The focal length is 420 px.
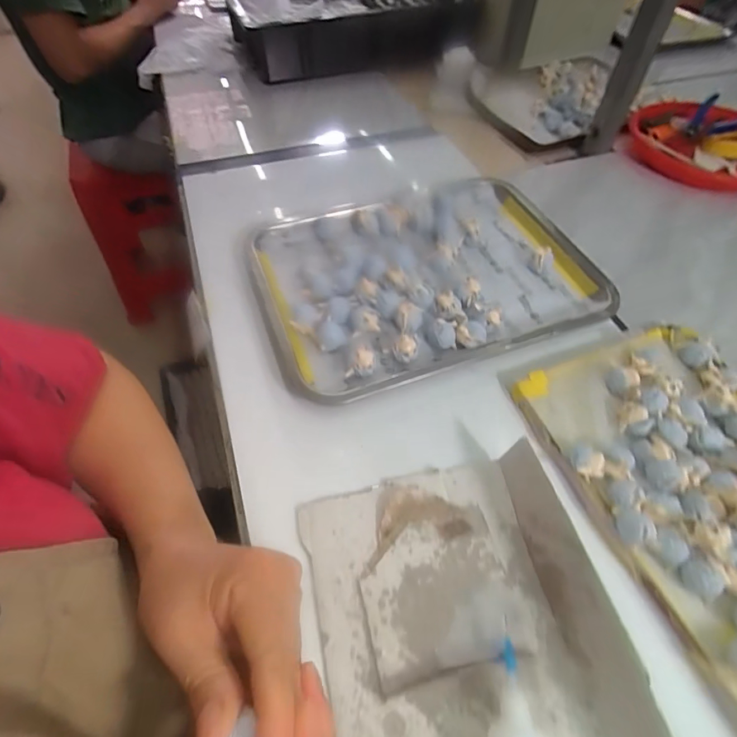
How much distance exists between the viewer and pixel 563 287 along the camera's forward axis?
47.1cm

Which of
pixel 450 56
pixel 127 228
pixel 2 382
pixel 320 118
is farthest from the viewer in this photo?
pixel 127 228

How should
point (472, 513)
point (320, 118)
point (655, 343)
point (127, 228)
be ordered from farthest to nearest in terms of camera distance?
point (127, 228) > point (320, 118) > point (655, 343) > point (472, 513)

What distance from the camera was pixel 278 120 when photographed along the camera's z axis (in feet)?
3.03

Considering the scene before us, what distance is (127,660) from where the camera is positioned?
0.21m

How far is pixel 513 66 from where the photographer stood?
82.9cm

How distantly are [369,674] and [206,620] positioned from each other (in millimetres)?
129

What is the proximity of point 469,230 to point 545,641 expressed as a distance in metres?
0.41

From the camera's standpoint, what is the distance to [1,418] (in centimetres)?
22.6

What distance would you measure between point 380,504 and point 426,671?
10.7 cm

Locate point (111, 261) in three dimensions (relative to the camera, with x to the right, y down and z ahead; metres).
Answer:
(-0.979, -0.408, 1.610)

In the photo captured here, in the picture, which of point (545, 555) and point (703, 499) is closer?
point (545, 555)

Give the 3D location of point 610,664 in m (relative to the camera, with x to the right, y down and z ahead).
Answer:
(0.142, 0.174, 0.248)

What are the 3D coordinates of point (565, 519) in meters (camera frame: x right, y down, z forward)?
(0.131, 0.100, 0.280)

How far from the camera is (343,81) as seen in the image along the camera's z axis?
812 millimetres

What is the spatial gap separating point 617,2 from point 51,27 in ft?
3.94

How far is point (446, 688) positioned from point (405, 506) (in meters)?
0.11

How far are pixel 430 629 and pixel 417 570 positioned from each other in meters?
0.04

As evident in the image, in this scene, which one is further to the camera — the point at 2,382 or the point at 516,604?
the point at 516,604

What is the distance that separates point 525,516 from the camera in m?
0.31

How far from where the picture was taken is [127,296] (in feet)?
5.54

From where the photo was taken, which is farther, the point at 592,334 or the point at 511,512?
the point at 592,334

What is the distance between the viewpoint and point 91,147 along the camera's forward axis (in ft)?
3.65
